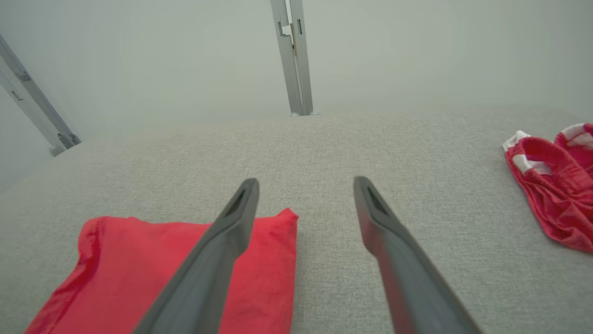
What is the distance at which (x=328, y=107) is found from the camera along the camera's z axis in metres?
0.761

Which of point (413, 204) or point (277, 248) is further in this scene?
point (413, 204)

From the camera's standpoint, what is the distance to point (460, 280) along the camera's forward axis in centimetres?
19.1

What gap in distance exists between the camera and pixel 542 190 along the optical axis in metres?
0.226

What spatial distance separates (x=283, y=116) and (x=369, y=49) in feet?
1.080

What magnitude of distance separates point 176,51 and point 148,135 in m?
0.371

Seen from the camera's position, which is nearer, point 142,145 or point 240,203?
point 240,203

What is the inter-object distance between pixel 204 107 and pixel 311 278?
769mm

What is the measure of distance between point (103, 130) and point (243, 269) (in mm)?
1125

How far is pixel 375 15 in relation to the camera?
592 millimetres

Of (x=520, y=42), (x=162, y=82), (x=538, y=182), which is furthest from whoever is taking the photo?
(x=162, y=82)

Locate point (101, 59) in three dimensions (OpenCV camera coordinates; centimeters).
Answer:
(-66.0, -36.4, 77.4)

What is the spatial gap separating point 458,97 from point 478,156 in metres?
0.483

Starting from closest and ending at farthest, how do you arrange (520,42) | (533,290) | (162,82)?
(533,290) < (520,42) < (162,82)

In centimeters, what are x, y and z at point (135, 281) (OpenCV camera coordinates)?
(-13.3, 9.5, 19.3)

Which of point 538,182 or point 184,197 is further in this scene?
point 184,197

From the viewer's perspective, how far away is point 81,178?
40.1 cm

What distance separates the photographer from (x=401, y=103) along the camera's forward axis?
2.323 feet

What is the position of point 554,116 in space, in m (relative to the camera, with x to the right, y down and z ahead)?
(0.418, -0.081, 0.365)

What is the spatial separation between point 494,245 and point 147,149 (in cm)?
52.7

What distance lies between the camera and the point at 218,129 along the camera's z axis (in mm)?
476

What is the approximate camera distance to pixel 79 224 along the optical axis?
305mm

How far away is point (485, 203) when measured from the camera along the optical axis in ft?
0.791
